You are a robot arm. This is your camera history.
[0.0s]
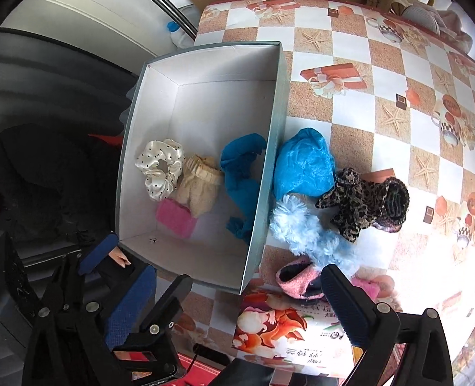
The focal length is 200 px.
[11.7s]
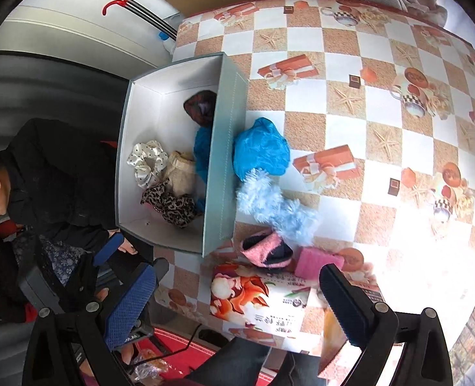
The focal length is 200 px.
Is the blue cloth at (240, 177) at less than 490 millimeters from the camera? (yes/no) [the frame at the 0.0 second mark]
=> Yes.
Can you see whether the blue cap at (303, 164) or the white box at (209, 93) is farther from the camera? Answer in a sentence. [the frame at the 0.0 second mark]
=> The white box is deeper.
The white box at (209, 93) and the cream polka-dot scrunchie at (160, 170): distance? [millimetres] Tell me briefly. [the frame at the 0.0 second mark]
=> Just about 152 millimeters.
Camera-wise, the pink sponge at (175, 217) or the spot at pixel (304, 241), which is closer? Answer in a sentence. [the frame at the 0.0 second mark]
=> The spot at pixel (304, 241) is the nearer one.
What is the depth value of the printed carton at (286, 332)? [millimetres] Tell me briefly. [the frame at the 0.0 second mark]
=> 208 millimeters or so.
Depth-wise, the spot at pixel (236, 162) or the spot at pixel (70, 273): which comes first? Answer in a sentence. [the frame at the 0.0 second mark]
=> The spot at pixel (70, 273) is nearer the lens.
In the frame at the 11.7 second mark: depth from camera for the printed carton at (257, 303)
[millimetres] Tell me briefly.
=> 258 millimeters.
